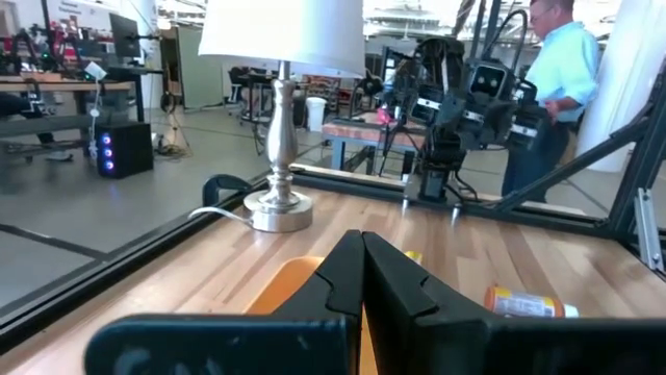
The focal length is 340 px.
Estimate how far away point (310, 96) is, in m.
5.45
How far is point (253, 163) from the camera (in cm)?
434.5
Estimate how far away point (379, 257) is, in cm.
8.5
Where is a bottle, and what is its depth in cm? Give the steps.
Pixel: (507, 302)
Edges: (484, 297), (576, 316)
Span in pixels = sqrt((576 - 484)^2 + (316 - 297)^2) = 94 px
Actual span: about 10.6 cm
Depth = focal length * actual span / span in pixels = 340 * 10.6 / 94 = 38.3 cm
